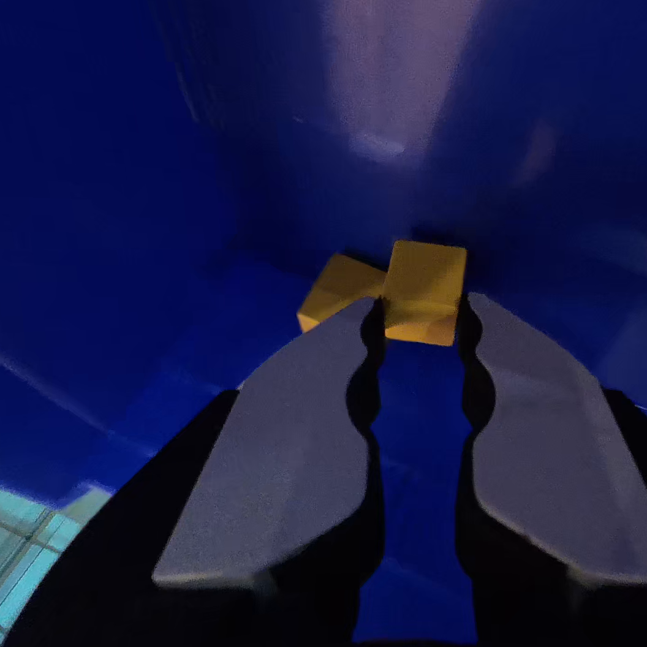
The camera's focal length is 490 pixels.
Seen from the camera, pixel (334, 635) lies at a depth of 124 millimeters.
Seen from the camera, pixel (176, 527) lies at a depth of 73 millimeters.
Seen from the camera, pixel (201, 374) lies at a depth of 177 millimeters.
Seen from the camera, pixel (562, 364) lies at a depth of 91 millimeters.
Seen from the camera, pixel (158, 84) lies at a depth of 134 millimeters.
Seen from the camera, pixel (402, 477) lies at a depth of 149 millimeters.
